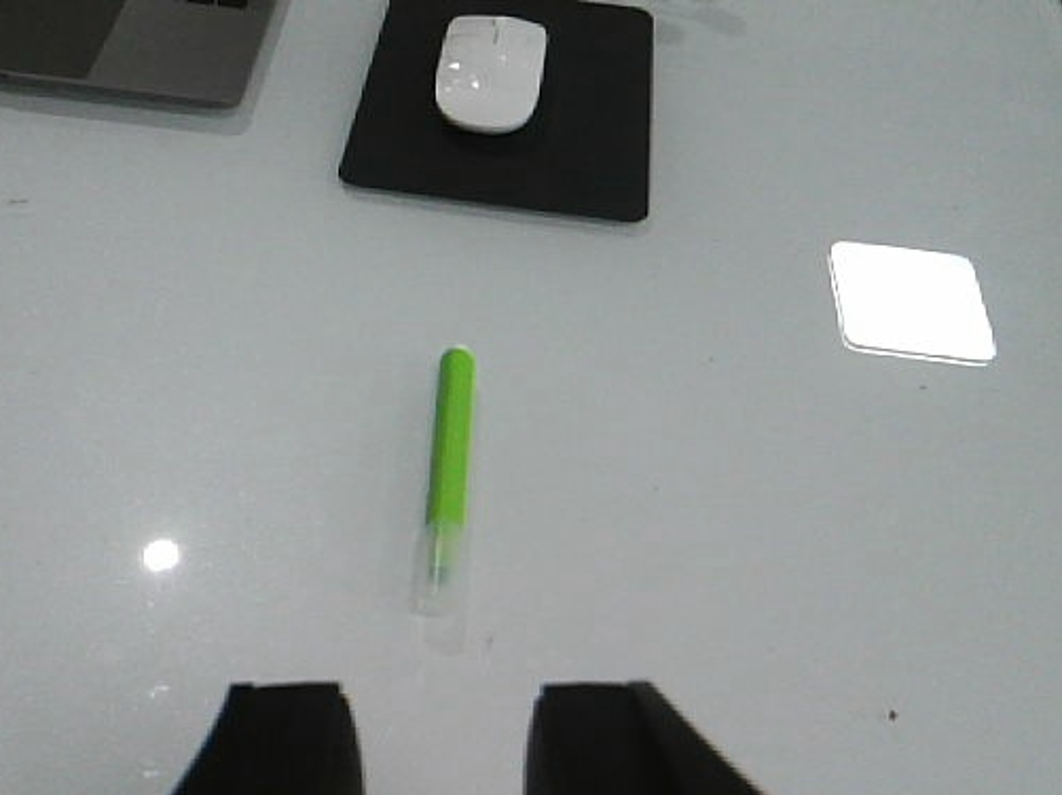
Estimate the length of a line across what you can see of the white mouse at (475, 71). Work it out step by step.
Actual span ≈ 5.6 cm
Endpoints: (439, 67), (539, 80)
Span in the image = √((539 - 439)² + (80 - 67)²) = 101 px
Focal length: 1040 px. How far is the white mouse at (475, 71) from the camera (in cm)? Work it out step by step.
Depth = focal length × actual span / span in the image = 1040 × 5.6 / 101 = 57.7 cm
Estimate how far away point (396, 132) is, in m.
0.57
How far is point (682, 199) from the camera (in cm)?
55.7
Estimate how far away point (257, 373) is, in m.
0.47
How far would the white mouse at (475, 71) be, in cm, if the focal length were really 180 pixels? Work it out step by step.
Depth = focal length × actual span / span in the image = 180 × 5.6 / 101 = 10.0 cm
